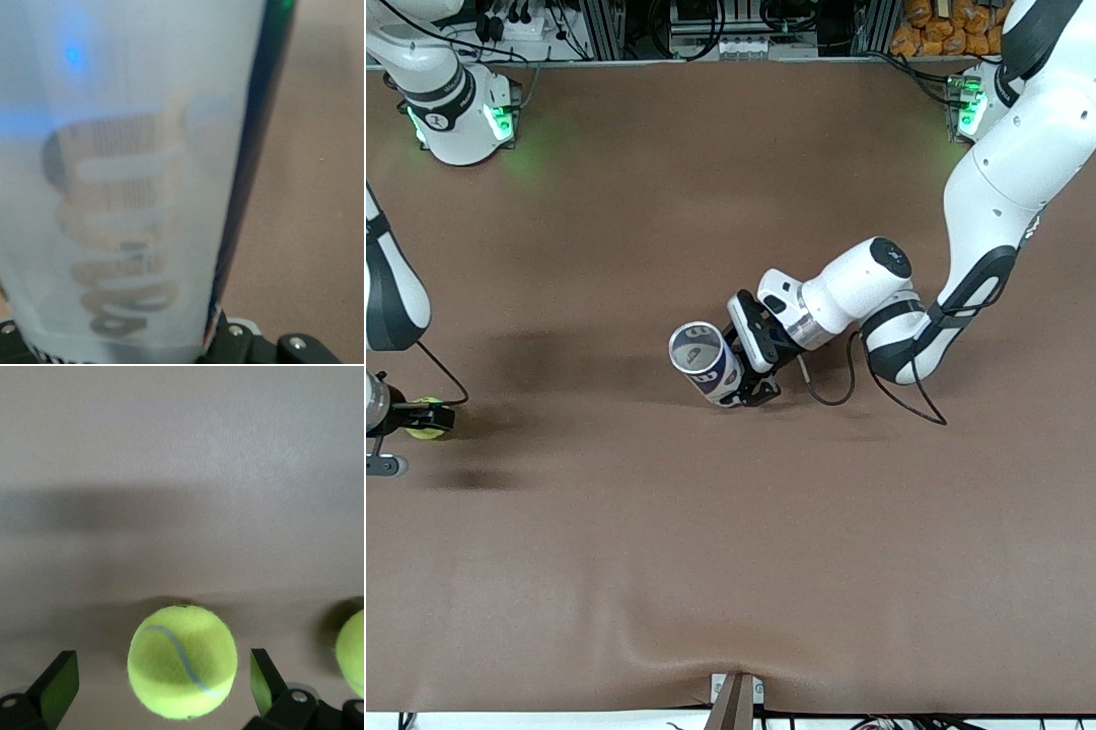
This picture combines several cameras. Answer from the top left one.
The depth of the can near <118, 185> is 6 cm.
The spot at pixel <335, 255> has a depth from the camera of 21 cm.
In the comparison between the spot at pixel <157, 290> and the spot at pixel <344, 134>, the closer to the camera is the spot at pixel <157, 290>.
